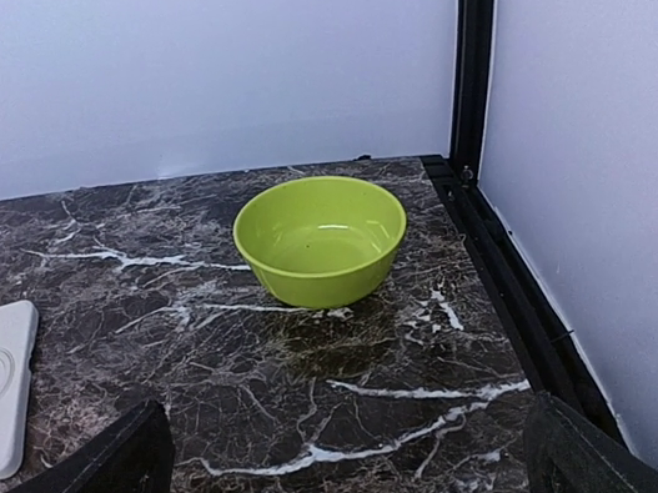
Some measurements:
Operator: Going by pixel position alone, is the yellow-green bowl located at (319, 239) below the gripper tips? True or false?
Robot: False.
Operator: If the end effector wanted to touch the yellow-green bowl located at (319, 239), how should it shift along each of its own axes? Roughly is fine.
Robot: Left 1 in, then down 3 in, then forward 9 in.
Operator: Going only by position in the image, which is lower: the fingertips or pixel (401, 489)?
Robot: Pixel (401, 489).
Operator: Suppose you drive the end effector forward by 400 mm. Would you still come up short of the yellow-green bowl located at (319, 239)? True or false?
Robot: False.
